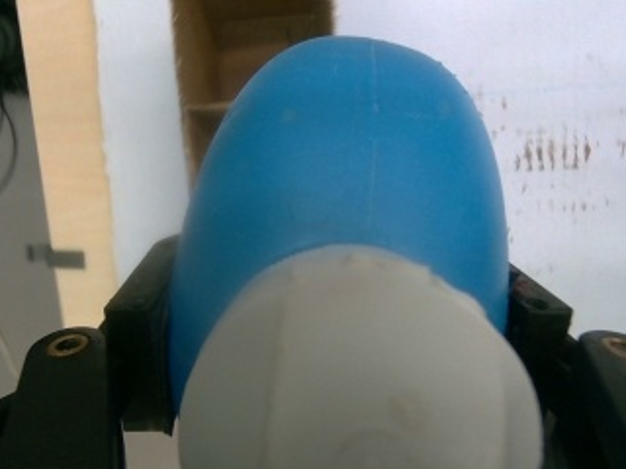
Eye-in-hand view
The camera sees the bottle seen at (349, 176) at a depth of 7.9 centimetres.
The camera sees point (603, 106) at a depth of 43.4 centimetres.
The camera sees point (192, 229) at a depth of 8.5 centimetres.
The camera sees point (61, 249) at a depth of 44.1 centimetres.
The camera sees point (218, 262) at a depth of 8.0 centimetres.
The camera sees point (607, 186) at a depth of 44.8 centimetres.
